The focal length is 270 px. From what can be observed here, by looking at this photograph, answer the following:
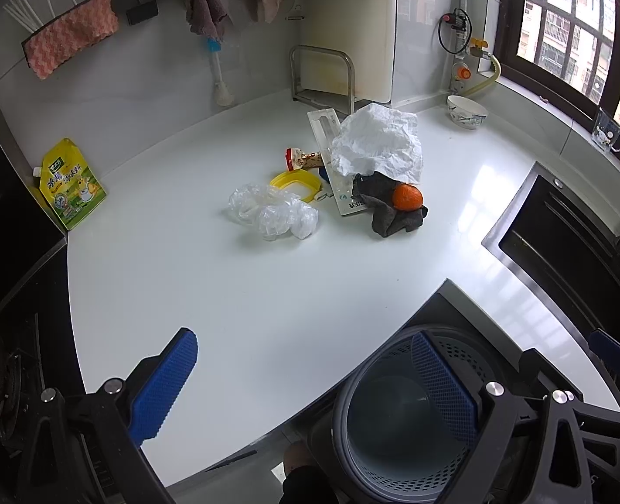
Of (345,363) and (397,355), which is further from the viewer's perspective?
(397,355)

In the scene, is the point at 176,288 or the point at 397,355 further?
the point at 397,355

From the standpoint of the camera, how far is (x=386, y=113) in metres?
0.384

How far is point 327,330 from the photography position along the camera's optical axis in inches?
11.15

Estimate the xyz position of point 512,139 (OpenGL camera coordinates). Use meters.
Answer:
(0.575, 0.321, -0.547)

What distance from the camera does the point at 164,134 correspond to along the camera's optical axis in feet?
1.651

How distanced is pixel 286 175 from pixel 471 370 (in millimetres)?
399

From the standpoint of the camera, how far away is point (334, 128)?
1.454 ft

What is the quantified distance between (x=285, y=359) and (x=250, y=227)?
196 millimetres

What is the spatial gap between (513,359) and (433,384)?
299mm

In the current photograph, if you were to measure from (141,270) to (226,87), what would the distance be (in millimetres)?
453

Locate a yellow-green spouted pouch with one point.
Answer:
(71, 184)

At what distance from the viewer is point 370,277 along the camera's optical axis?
320 mm

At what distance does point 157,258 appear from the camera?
35.3 cm

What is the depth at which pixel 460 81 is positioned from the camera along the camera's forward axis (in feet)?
1.802

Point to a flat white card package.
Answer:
(325, 147)

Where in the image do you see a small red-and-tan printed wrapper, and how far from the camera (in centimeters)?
[302, 159], 41.7 centimeters

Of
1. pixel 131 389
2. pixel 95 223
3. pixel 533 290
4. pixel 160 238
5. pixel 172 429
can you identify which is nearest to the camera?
pixel 131 389

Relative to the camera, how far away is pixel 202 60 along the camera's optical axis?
44.2 centimetres

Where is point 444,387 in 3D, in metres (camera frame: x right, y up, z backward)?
(0.048, -0.048, -0.077)
